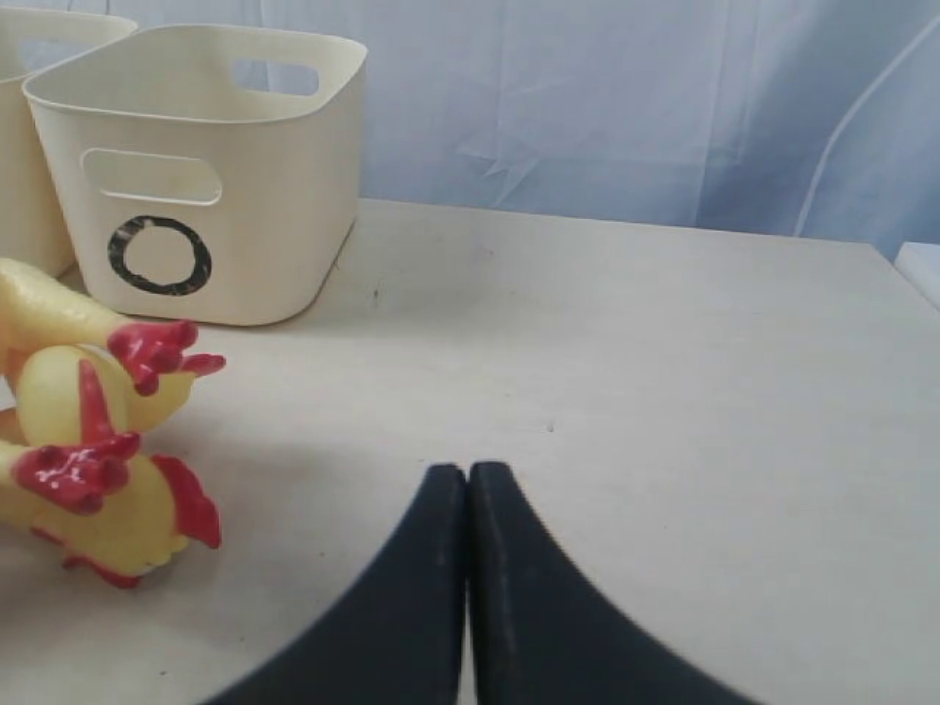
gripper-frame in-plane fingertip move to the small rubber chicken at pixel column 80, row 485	left 12.4 cm, down 6.0 cm
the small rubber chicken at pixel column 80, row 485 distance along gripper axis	10.3 cm
